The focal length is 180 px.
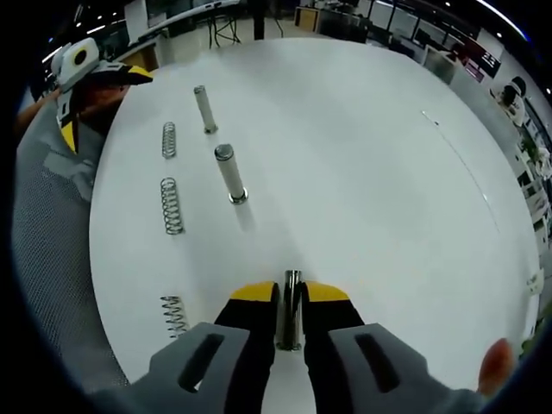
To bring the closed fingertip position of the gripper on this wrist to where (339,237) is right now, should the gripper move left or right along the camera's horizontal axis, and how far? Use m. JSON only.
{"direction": "right", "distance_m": 0.041}

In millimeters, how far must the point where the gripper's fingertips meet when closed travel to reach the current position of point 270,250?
32

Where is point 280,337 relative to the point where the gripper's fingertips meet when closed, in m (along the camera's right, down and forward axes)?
(-0.005, 0.028, -0.024)

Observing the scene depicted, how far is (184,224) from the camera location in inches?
5.44

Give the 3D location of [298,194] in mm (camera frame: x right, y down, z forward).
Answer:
(14, -10, 155)

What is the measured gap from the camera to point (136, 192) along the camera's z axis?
0.149 m

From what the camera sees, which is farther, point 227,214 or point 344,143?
point 344,143

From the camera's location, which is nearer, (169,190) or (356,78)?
(169,190)

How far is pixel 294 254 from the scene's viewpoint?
0.132m

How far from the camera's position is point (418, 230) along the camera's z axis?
144 millimetres

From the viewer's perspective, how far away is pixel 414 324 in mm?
104

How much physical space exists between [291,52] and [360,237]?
0.445 m

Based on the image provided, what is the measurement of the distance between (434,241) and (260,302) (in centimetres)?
17.7

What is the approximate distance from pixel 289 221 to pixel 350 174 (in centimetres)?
7.8

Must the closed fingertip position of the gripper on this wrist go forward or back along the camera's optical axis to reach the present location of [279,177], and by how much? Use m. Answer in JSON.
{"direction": "forward", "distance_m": 0.036}

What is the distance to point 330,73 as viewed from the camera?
0.279 metres

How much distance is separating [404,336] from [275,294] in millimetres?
125

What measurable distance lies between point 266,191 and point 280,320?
10.2cm

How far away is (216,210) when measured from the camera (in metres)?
0.145

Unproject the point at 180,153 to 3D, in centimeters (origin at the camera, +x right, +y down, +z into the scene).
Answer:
(-11.1, -5.6, 17.2)

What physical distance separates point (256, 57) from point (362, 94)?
245 millimetres

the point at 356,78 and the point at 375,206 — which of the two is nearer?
the point at 375,206

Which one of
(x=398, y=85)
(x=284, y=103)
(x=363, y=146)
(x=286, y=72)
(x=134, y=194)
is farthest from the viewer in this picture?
(x=398, y=85)

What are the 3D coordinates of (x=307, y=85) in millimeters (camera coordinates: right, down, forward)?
(39, -190, 244)

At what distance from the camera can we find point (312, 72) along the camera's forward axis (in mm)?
274

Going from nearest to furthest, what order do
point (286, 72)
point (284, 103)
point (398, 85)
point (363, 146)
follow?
point (363, 146) < point (284, 103) < point (286, 72) < point (398, 85)

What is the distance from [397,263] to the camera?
0.130 meters
